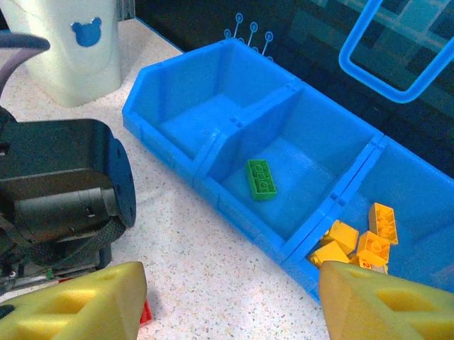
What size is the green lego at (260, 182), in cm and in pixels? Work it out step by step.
Physical size ≈ 6.9 cm
Edge pixels: (254, 159), (266, 200)
Size in pixels = √((266 - 254)² + (200 - 159)²) = 43 px
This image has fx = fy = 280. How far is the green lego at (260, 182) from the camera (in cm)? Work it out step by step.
Depth = focal length · physical size / size in pixels = 280 · 6.9 / 43 = 44.9 cm
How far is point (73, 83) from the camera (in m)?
0.428
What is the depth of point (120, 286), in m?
0.073
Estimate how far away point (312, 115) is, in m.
0.458
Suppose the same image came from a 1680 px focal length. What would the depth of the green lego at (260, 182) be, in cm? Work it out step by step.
Depth = focal length · physical size / size in pixels = 1680 · 6.9 / 43 = 269.6 cm
